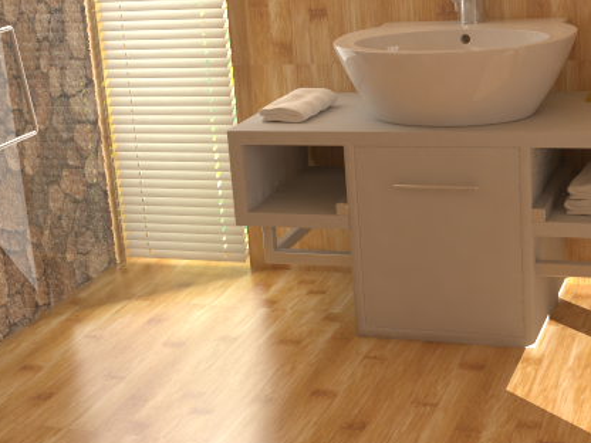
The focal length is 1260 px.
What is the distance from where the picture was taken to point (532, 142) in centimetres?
309

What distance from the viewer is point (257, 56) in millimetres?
3814

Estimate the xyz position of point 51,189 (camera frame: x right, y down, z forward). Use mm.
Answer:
(-727, -95, 3753)

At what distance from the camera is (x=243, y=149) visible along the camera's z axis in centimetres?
338

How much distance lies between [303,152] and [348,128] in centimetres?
54

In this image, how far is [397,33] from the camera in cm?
345

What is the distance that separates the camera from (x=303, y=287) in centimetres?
382

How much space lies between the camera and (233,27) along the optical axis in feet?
12.5

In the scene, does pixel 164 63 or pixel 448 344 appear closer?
pixel 448 344

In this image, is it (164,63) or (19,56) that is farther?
(164,63)

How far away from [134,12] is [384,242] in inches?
47.4

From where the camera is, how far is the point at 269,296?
3776 millimetres

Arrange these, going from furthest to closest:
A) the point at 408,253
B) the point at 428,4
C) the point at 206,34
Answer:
the point at 206,34 → the point at 428,4 → the point at 408,253

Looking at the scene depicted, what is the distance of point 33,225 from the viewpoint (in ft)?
12.0

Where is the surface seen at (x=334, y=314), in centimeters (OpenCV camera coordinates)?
(11, 26, 359)

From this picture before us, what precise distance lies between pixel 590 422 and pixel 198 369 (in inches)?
40.2

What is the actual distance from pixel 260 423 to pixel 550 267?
0.85 meters

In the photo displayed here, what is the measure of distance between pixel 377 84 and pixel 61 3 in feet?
3.65

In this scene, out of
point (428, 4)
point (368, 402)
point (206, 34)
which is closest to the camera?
point (368, 402)

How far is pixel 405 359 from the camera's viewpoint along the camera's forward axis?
10.6 ft

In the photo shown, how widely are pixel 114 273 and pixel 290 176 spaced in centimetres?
75

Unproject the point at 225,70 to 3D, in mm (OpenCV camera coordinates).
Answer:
(-217, -466, 3878)

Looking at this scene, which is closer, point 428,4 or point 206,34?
point 428,4
